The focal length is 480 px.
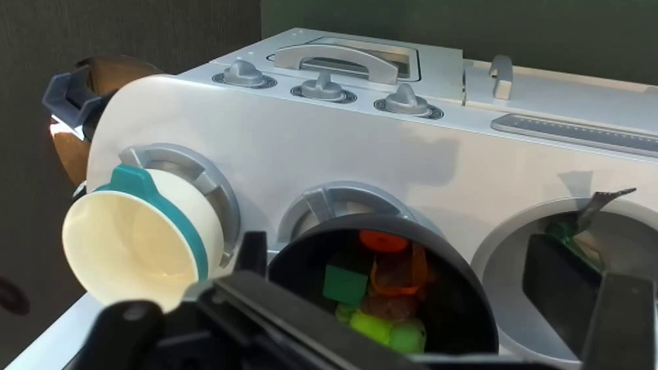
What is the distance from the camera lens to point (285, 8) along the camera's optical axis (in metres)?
0.78

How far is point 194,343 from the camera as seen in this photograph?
0.11 m

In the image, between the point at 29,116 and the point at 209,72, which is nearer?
the point at 209,72

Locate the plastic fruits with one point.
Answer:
[372, 326]

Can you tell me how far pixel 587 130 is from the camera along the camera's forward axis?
39.9 centimetres

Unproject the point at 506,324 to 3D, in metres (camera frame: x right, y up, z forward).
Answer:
(0.153, -0.121, 0.425)

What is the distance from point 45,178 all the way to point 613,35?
177.0cm

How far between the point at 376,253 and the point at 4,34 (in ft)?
5.32

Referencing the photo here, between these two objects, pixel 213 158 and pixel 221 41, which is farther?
pixel 221 41

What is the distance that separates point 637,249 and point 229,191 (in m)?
0.34

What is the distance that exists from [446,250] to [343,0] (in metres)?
0.56

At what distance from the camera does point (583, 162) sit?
0.35 meters

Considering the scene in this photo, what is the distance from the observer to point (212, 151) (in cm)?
42.1

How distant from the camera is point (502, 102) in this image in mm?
452

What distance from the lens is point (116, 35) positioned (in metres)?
1.38

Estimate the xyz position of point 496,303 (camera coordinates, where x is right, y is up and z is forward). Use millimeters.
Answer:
(144, -102, 426)

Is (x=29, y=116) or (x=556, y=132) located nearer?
(x=556, y=132)

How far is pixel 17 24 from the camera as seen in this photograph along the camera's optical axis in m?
1.45
